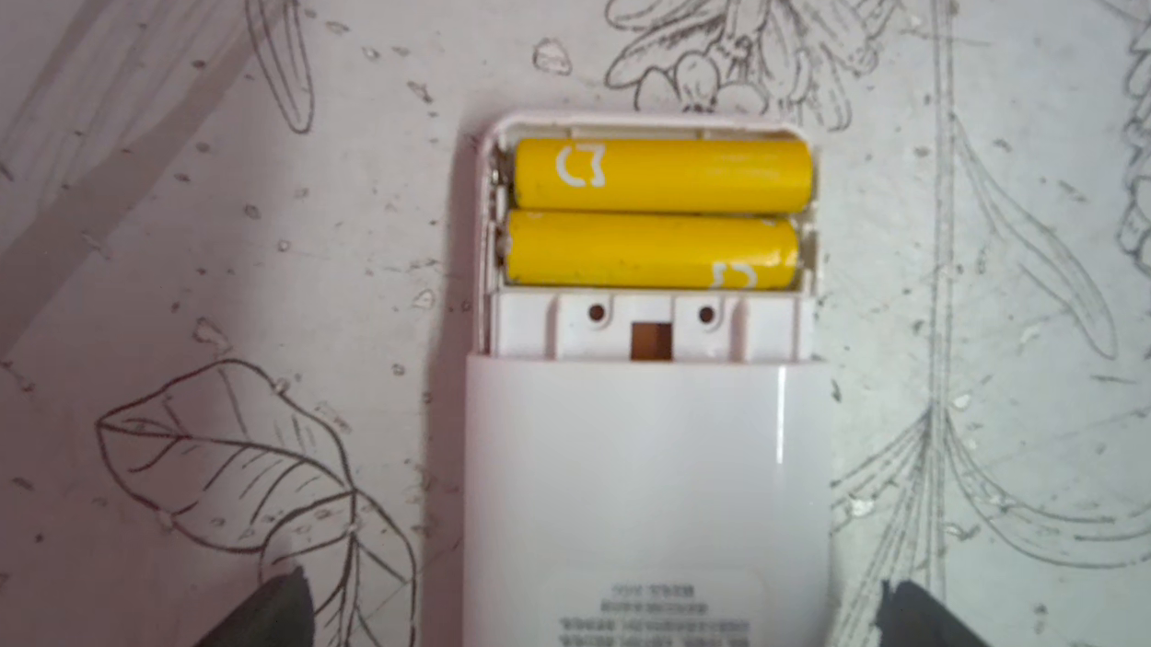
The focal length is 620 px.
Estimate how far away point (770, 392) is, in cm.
8.7
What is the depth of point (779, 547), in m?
0.088
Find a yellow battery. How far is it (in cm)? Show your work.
Pixel: (561, 248)
Endpoints: (505, 247), (797, 256)
Apparent size = sqrt((797 - 505)^2 + (256 - 247)^2) = 292 px
Physical size: about 4.3 cm
Depth = focal length * physical size / apparent size = 620 * 4.3 / 292 = 9.1 cm
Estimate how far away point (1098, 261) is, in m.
0.106
